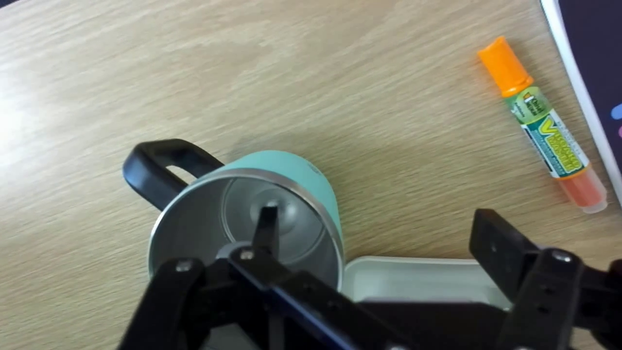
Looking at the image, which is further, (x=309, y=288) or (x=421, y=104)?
(x=421, y=104)

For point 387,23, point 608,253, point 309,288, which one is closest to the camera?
point 309,288

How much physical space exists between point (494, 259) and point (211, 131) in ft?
0.64

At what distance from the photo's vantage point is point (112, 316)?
0.28 m

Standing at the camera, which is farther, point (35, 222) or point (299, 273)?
point (35, 222)

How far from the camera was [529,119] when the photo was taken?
0.766 ft

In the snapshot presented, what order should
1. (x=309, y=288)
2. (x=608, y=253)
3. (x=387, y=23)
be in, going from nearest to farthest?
(x=309, y=288)
(x=387, y=23)
(x=608, y=253)

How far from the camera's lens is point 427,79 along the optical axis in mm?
247

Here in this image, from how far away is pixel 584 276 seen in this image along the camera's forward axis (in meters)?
0.11

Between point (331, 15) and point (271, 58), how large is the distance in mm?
50

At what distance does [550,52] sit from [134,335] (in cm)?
28.4

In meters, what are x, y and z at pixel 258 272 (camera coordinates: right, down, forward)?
(-0.015, 0.028, 0.105)

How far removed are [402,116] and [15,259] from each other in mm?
312

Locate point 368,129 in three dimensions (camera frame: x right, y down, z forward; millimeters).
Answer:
(41, -34, 255)

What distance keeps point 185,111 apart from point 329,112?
0.10 metres

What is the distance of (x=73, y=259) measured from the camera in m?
0.27

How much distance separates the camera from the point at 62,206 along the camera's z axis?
26.7 centimetres

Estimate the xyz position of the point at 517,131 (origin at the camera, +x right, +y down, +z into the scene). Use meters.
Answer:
(0.146, -0.031, 0.251)

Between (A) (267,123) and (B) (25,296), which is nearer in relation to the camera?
(A) (267,123)

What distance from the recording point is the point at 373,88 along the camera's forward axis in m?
0.25

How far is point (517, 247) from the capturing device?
0.416ft

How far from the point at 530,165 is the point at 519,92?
2.24 inches

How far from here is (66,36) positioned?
247 millimetres
